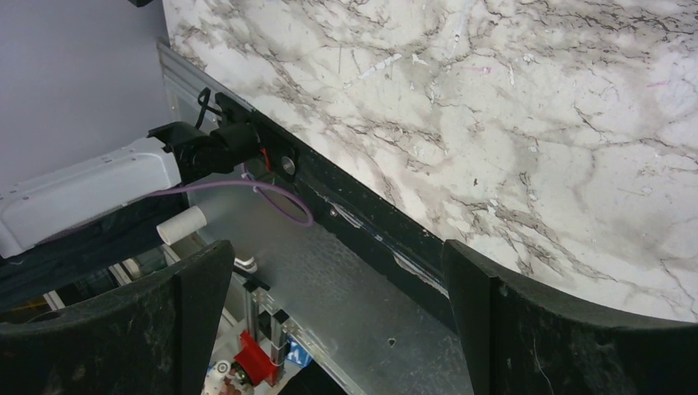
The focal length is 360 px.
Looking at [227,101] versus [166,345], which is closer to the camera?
[166,345]

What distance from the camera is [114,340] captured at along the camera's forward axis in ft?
0.238

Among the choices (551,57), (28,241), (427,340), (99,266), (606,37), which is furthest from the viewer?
(99,266)

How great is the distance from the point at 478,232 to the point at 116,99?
2.250 ft

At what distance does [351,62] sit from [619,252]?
0.308 metres

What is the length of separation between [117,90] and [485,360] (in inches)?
30.60

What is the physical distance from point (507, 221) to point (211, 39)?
0.494 m

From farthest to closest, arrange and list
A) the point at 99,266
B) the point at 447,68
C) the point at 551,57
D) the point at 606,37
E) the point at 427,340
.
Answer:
1. the point at 99,266
2. the point at 427,340
3. the point at 447,68
4. the point at 551,57
5. the point at 606,37

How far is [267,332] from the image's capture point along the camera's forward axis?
3.107ft

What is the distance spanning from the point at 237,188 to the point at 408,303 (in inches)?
16.31

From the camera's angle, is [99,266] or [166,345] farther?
[99,266]

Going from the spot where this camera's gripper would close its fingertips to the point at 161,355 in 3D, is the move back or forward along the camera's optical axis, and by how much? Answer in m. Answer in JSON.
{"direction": "back", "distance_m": 0.059}

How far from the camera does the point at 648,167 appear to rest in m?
0.252

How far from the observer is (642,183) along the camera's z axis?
258 millimetres

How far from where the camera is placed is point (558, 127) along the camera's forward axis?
0.279m

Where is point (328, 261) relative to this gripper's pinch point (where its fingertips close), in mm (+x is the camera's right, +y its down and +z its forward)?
(-32, 86, 461)

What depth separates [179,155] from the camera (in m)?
0.458

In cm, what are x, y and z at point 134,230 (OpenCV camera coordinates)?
(-54.1, 7.7, 88.2)

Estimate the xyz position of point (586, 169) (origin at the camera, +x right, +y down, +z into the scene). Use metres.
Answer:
(0.185, -0.024, 0.279)

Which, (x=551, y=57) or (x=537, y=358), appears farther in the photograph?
(x=551, y=57)

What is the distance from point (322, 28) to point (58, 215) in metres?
0.349

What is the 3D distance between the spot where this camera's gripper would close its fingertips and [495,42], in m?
0.229

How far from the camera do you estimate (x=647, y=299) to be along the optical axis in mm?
293

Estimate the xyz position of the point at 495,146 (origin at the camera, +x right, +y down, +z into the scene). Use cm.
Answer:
(12.9, -4.8, 32.1)

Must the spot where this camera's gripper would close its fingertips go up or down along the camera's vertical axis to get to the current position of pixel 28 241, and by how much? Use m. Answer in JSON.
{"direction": "down", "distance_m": 0.025}

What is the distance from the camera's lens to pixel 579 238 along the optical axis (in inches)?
12.09

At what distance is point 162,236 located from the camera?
88.5 cm
